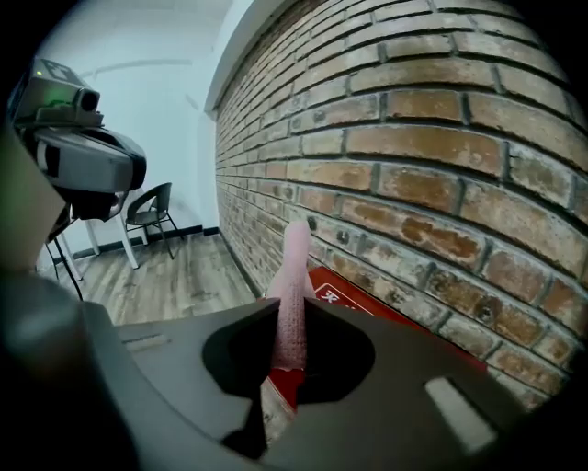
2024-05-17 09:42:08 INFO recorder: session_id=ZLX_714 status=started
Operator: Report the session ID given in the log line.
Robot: The session ID is ZLX_714.
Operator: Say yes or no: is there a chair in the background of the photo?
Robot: Yes, there is a dark chair in the background.
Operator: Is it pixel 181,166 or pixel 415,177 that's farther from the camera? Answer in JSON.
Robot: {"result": "pixel 181,166"}
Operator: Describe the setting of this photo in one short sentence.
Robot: It is an indoor room with a brick-patterned wall and a wood-look floor.
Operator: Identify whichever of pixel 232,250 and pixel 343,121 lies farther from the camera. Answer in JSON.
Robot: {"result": "pixel 232,250"}
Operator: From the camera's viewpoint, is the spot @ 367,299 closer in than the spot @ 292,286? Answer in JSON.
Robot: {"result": false}
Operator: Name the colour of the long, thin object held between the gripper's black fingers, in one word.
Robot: Pink
